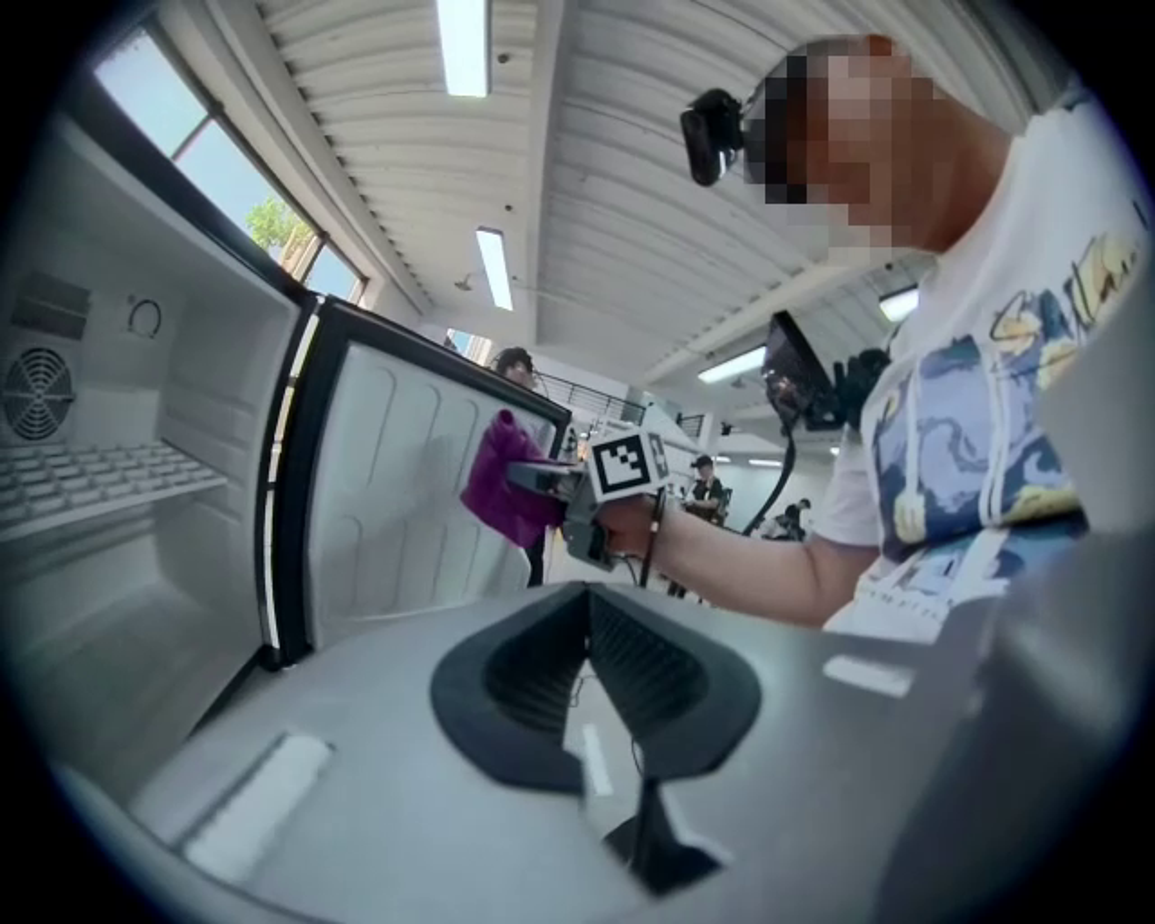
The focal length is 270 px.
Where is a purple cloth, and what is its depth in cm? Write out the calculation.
Position in the image: (508, 508)
Opposite edges: (479, 448), (545, 527)
Size in pixels = √((545 − 479)² + (527 − 448)²) = 103 px
Physical size ≈ 12.7 cm
Distance = focal length × physical size ÷ size in pixels = 270 × 12.7 ÷ 103 = 33.3 cm
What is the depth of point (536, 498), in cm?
32.4
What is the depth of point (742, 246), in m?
1.405
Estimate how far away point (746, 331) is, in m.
2.053
